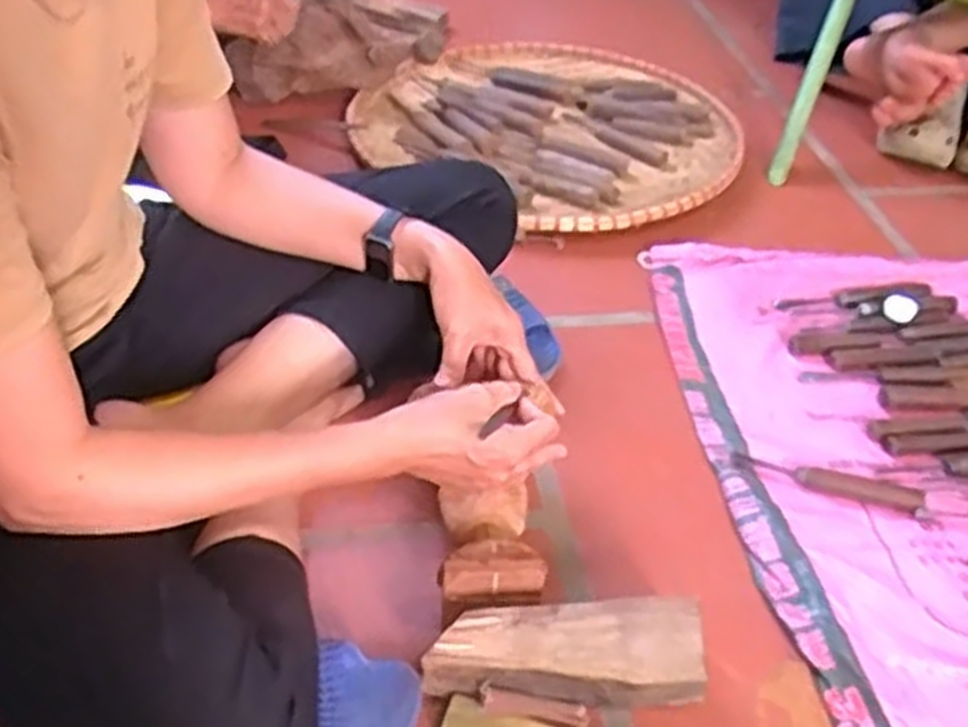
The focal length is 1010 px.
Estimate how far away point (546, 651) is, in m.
0.682
